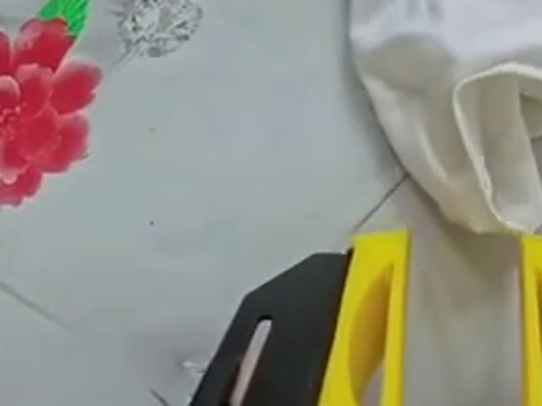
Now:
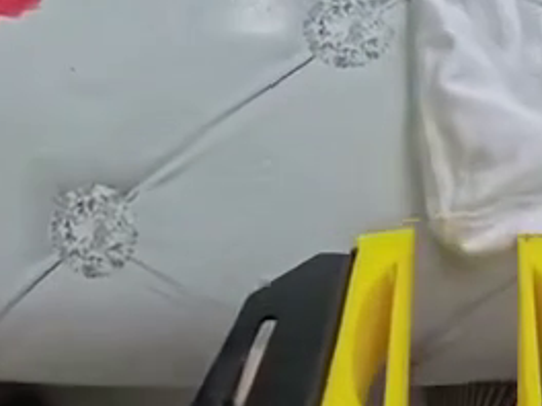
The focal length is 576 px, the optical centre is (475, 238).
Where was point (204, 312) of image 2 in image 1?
out of view
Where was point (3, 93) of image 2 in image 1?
[72, 264]
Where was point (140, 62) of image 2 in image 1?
[226, 206]
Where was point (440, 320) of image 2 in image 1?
out of view
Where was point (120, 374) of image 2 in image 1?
out of view
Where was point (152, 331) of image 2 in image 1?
out of view
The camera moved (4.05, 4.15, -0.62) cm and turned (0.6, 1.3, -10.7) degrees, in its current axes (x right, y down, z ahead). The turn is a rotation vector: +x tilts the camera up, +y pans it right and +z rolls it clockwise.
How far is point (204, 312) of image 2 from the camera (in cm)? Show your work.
Same point in image 1: out of view, so can't triangulate
Depth ≈ 19.2 cm
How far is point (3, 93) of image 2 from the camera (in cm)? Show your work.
Same point in image 1: (72, 264)
Lens distortion: too large to triangulate
Depth ≈ 17.9 cm
